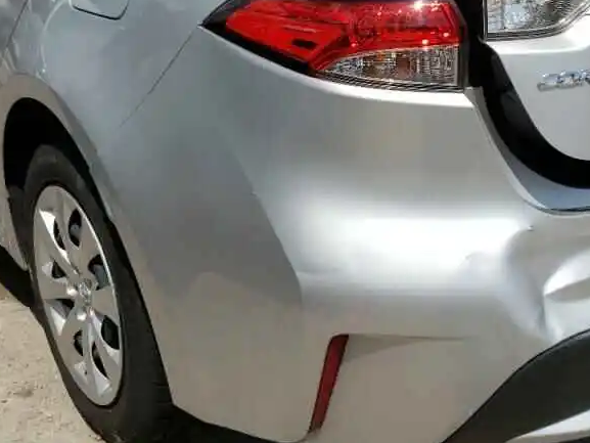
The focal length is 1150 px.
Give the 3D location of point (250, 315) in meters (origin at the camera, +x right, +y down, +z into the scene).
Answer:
(-0.08, 0.16, 1.99)

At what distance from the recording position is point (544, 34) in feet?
5.75

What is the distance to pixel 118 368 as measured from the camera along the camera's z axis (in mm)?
2524

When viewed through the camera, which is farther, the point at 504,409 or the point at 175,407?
the point at 175,407

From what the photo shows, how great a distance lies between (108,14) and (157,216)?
0.42 metres

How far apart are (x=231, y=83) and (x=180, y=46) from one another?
16 centimetres

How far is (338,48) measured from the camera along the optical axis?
1.79m

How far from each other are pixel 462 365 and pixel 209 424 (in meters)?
0.77

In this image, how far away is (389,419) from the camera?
1934mm

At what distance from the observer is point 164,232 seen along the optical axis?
2.11 meters

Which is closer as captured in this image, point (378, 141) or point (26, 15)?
point (378, 141)

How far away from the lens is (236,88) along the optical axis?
191cm

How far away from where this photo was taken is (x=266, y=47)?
187 centimetres

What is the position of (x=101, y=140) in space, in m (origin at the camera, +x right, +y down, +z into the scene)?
(-0.37, -0.16, 2.23)

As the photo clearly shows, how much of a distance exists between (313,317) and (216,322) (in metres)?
0.26

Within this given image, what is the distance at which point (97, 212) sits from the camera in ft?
7.79

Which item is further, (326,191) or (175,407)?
(175,407)

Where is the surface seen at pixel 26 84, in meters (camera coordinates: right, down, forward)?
(-0.58, -0.30, 2.52)

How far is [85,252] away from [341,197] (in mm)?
875

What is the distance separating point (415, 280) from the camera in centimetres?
181

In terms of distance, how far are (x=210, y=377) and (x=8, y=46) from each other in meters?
0.95
